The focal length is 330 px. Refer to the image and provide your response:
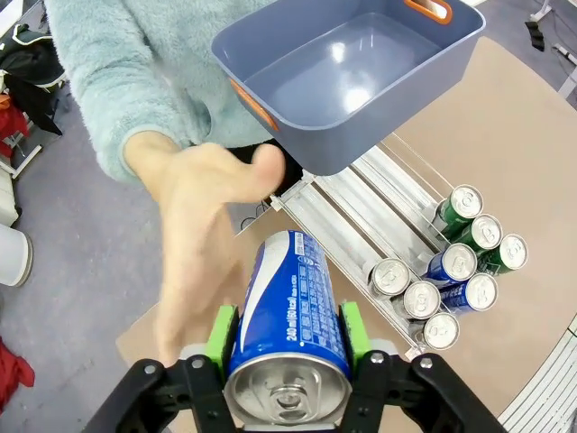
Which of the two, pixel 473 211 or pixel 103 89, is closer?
pixel 103 89

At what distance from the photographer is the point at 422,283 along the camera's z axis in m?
0.41

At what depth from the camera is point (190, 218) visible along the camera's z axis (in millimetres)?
219

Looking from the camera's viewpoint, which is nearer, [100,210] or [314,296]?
[314,296]

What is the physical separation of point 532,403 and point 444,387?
0.64 m

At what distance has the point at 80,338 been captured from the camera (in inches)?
58.54

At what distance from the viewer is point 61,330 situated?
1515mm

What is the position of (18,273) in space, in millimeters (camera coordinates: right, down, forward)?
(-1770, 356, 1564)

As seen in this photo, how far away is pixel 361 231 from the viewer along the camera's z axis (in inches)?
22.51

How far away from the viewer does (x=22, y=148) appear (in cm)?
207.0

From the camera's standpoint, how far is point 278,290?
139 millimetres

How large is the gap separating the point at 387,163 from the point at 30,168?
2.65 metres

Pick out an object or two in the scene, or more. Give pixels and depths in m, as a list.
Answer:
- dispenser lanes (342, 217): 0.581 m
- blue can (288, 311): 0.123 m

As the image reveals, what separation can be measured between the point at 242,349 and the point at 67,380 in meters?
2.04

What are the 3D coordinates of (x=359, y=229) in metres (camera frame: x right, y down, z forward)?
(0.125, 0.019, 0.573)

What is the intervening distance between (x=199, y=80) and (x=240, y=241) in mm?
297

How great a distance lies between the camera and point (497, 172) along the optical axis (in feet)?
1.85

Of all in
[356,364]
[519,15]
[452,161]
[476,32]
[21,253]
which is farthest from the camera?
[519,15]
